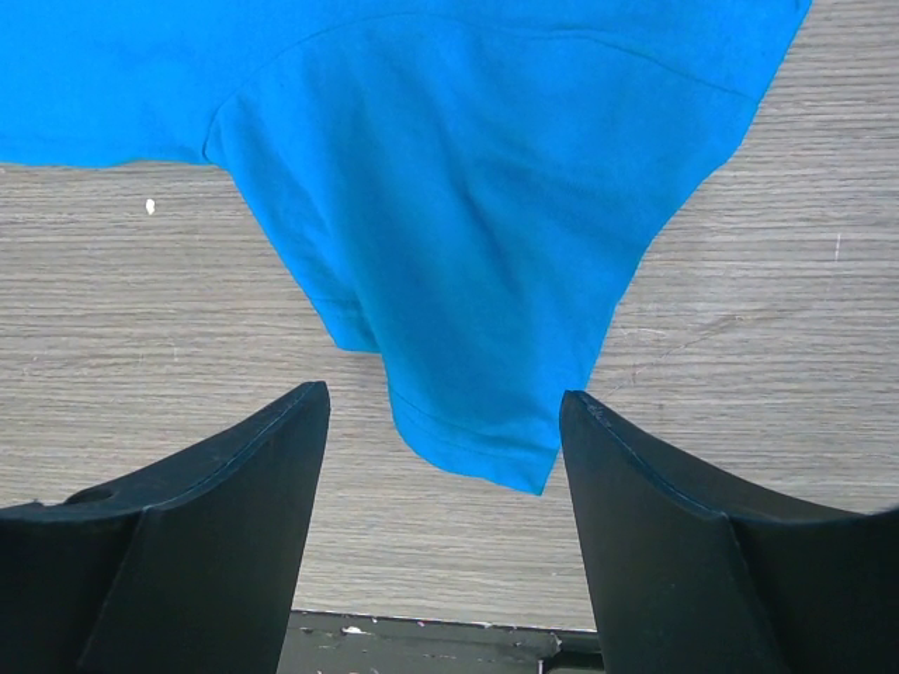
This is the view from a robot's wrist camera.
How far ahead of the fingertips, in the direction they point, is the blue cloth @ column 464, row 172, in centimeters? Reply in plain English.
Looking down the gripper's axis, the fingertips are behind the blue cloth by 8.8 centimetres.

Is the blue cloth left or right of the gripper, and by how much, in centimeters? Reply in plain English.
The left/right gap between the gripper fingers and the blue cloth measures 0.7 centimetres to the right.

